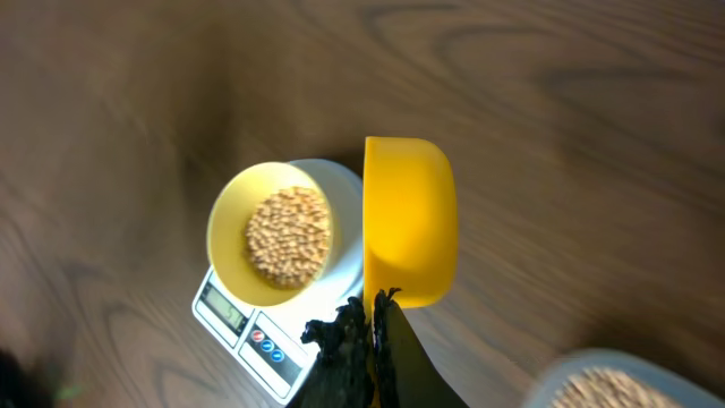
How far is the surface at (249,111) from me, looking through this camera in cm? 43.2 cm
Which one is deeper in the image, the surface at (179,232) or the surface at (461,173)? the surface at (179,232)
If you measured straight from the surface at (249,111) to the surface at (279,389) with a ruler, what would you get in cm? 30.1 cm
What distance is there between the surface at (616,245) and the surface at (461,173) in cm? 13.3 cm
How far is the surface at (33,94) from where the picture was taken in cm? 59.4 cm
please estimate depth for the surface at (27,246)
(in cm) 54.0 cm
